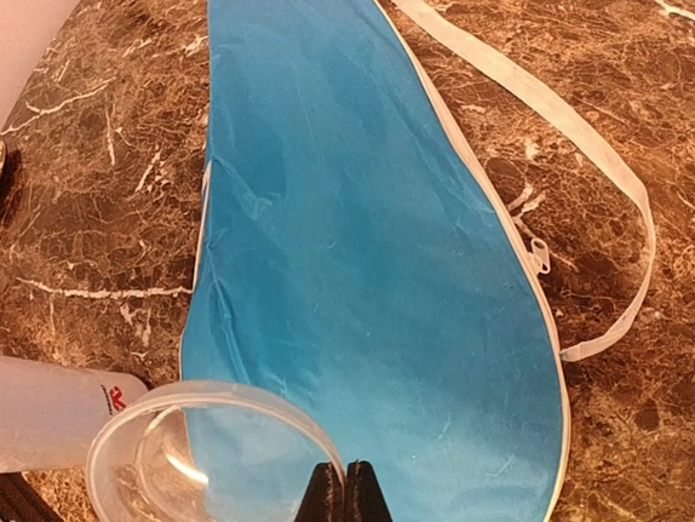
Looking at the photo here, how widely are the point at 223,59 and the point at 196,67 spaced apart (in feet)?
0.277

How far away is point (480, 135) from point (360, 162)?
7.9cm

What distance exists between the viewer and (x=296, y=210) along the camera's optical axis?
0.248 m

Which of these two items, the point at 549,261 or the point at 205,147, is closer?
the point at 549,261

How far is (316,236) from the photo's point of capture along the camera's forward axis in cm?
24.1

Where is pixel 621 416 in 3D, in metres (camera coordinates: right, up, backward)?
(0.146, -0.081, -0.177)

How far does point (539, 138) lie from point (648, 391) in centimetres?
16.2

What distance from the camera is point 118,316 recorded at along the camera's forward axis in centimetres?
28.6

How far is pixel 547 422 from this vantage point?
171mm

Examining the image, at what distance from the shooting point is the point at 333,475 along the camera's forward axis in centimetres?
8.3

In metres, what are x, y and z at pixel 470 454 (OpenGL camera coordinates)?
(0.060, -0.094, -0.182)

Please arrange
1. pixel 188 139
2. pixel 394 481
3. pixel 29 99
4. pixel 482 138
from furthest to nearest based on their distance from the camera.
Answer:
pixel 29 99, pixel 188 139, pixel 482 138, pixel 394 481

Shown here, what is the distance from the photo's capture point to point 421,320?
8.29 inches

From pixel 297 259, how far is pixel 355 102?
106mm

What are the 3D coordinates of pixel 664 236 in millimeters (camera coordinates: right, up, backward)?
(185, 15, -194)

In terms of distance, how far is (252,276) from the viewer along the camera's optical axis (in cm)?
24.3

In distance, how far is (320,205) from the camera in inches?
9.63

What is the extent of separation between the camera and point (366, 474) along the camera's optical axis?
0.272 ft

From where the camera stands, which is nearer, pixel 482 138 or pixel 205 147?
pixel 482 138

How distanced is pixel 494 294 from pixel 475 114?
0.401 feet

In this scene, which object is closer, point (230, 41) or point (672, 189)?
point (672, 189)

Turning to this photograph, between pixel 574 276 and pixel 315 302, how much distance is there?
0.146 metres

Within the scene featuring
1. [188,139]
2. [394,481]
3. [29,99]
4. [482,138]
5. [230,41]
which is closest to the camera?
[394,481]
